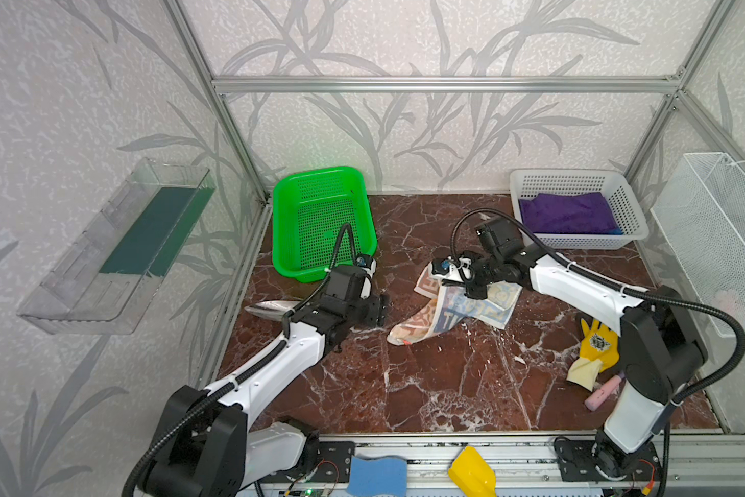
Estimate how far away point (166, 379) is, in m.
0.83
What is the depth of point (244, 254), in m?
1.14
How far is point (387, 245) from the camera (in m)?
1.10
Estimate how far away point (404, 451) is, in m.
0.78
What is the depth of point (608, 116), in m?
1.08
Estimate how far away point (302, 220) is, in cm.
116.4
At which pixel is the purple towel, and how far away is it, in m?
(586, 211), 1.152 m
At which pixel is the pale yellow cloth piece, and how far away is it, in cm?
(583, 372), 84.6 cm
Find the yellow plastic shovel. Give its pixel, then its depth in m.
(472, 473), 0.729 m
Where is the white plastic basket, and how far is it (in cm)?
(611, 183), 117.1 cm
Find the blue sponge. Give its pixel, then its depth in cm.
(369, 474), 71.3 cm
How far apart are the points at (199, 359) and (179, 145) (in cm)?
52.7
